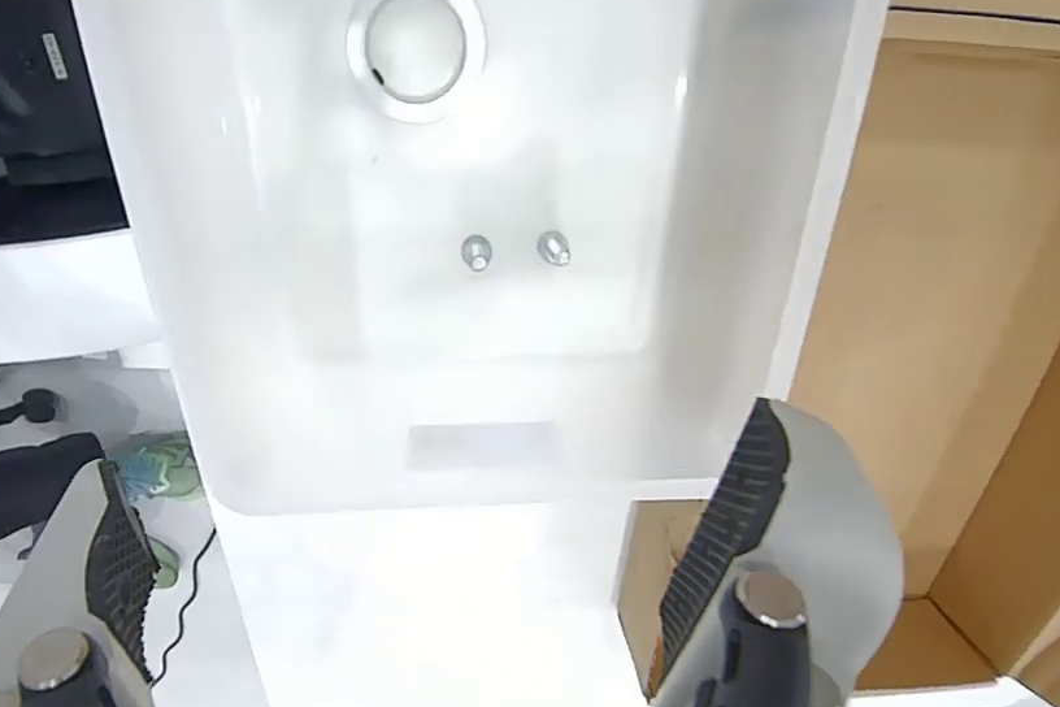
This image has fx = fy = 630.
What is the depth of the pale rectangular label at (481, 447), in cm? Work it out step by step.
Real size ≈ 5.9 cm
Edges: (408, 448), (557, 446)
Apparent size = √((557 − 408)² + (448 − 446)²) = 149 px
Depth = focal length × real size ÷ apparent size = 630 × 5.9 ÷ 149 = 24.9 cm
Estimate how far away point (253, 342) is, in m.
0.295
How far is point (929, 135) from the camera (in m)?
0.244
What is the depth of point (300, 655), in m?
0.419
